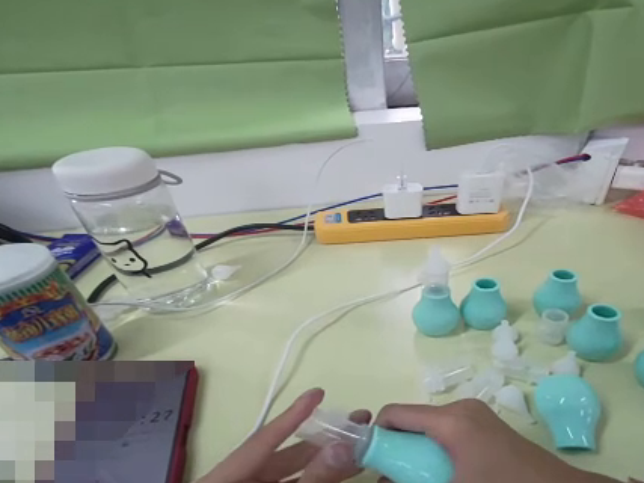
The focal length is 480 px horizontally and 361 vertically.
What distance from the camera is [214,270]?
510 millimetres

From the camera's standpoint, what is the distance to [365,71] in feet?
1.966

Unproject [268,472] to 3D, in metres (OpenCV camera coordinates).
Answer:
(-0.023, 0.135, 0.210)

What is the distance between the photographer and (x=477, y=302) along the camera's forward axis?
0.369m

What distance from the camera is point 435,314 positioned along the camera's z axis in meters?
0.370

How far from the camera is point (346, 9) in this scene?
0.561 meters

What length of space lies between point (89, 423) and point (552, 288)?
0.361 metres

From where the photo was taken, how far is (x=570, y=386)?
0.282 meters

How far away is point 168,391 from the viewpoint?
1.134ft

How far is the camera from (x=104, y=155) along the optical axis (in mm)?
377

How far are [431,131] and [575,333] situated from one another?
14.35 inches

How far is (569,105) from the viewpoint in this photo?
0.533 m

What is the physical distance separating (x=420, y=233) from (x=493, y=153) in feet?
0.580

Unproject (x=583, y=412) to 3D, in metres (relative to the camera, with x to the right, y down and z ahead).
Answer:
(0.158, 0.137, 0.268)

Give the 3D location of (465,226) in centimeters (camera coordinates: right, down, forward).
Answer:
(16.1, -2.2, 52.2)
